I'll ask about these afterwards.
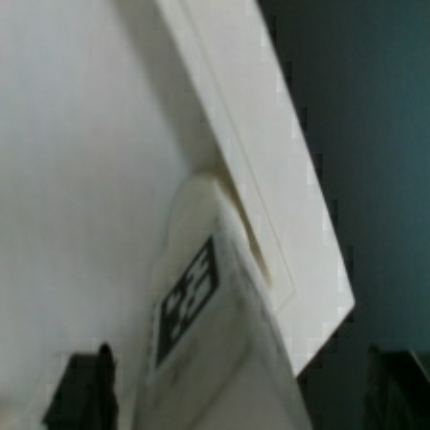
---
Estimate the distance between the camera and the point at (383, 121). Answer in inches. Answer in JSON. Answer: {"result_in": 5.9}
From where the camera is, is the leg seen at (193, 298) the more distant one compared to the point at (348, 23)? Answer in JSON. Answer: {"result": false}
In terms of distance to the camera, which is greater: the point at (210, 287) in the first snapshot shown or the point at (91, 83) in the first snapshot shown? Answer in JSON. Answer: {"result": "point at (91, 83) in the first snapshot shown"}
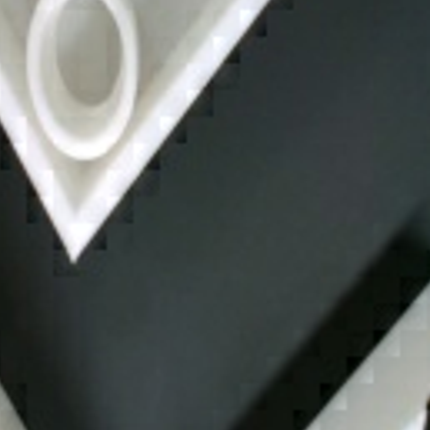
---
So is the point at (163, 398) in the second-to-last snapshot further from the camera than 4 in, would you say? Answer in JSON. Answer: {"result": false}
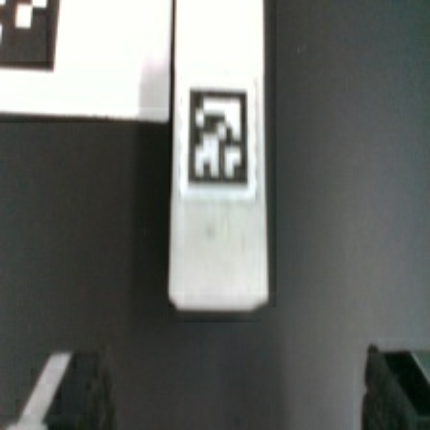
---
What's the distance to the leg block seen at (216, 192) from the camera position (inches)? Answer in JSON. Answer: {"result_in": 3.7}
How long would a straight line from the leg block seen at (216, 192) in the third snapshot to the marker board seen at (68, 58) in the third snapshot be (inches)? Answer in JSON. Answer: {"result_in": 3.1}
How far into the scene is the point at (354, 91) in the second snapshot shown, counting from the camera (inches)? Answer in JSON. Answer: {"result_in": 7.6}
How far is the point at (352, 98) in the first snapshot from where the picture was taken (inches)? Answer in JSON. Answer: {"result_in": 5.7}
